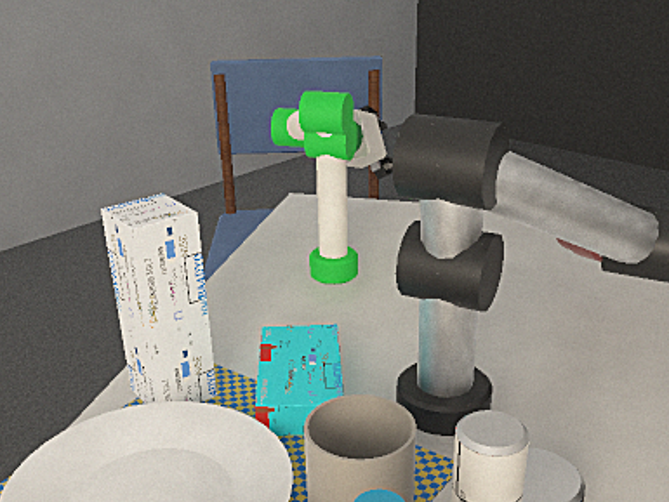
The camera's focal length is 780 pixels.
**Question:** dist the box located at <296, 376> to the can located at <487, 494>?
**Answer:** 30 centimetres

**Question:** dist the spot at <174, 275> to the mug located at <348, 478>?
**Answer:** 28 centimetres

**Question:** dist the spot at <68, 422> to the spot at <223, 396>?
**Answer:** 134 centimetres

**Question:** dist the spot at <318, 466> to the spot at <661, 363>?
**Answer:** 48 centimetres

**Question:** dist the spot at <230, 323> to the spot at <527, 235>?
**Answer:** 51 centimetres

